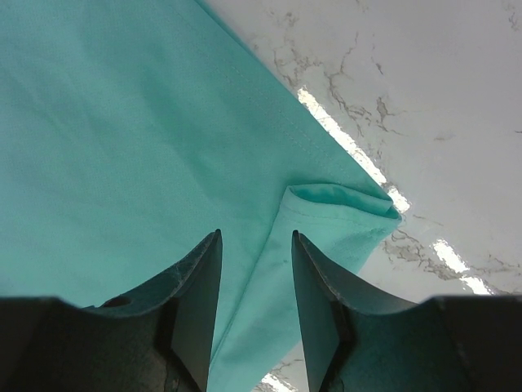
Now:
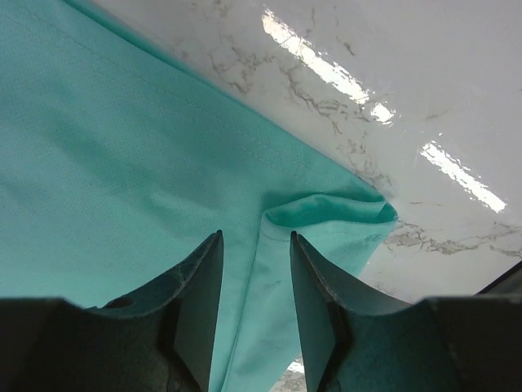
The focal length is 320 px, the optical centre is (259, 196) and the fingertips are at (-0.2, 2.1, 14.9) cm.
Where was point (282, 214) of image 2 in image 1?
[303, 192]
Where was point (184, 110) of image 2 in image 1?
[245, 87]
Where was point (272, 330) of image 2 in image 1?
[267, 317]
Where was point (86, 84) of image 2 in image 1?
[178, 51]
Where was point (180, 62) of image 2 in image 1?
[251, 51]
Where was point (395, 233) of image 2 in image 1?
[397, 244]
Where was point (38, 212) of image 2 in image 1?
[105, 146]
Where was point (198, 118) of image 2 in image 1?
[253, 96]
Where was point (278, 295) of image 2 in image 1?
[282, 276]
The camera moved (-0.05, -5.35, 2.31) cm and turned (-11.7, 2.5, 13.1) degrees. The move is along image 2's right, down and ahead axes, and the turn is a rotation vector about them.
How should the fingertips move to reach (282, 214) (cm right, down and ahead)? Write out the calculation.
In image 1: (303, 192)
Lens distortion: small
Corrected for the turn = (303, 192) rotated by (11.7, -2.5, -13.1) degrees = (280, 118)
Disparity in y = 118 - 214 = -96 px
Pixels from centre = 118 - 196 = -78 px
Depth = (focal length * move down - pixels from centre * move ahead) / disparity = (320 * (-5.35) - (-78) * 2.31) / (-96) = (-1712 - (-180.18)) / (-96) = -1531.82 / (-96) = 16.0 cm
Right of the camera = (x - centre x) * depth / focal length = (282 - 259) * 16.0 / 320 = 1.1 cm
Down from the camera = (y - centre y) * depth / focal length = (214 - 196) * 16.0 / 320 = 0.9 cm
From the fingertips = (right, down, depth) - fingertips = (1.1, 0.9, 16.0) - (-0.2, 2.1, 14.9) = (1.3, -1.2, 1.1) cm
Between the fingers? no
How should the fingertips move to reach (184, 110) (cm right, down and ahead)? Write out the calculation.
In image 1: (245, 87)
Lens distortion: small
Corrected for the turn = (245, 87) rotated by (11.7, -2.5, -13.1) degrees = (194, 16)
Disparity in y = 16 - 110 = -94 px
Pixels from centre = 16 - 196 = -180 px
Depth = (focal length * move down - pixels from centre * move ahead) / disparity = (320 * (-5.35) - (-180) * 2.31) / (-94) = (-1712 - (-415.8)) / (-94) = -1296.2 / (-94) = 13.8 cm
Right of the camera = (x - centre x) * depth / focal length = (184 - 259) * 13.8 / 320 = -3.2 cm
Down from the camera = (y - centre y) * depth / focal length = (110 - 196) * 13.8 / 320 = -3.7 cm
From the fingertips = (right, down, depth) - fingertips = (-3.2, -3.7, 13.8) - (-0.2, 2.1, 14.9) = (-3.0, -5.8, -1.1) cm
Between the fingers? no
